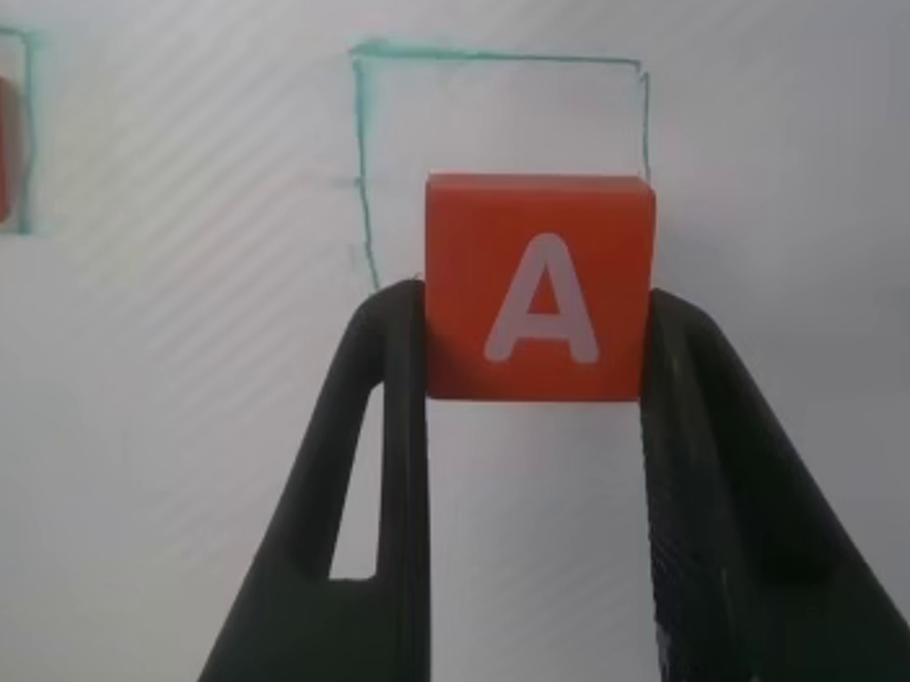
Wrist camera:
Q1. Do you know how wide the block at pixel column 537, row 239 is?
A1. 3.0 cm.

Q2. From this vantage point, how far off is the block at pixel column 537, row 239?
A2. 11.0 cm.

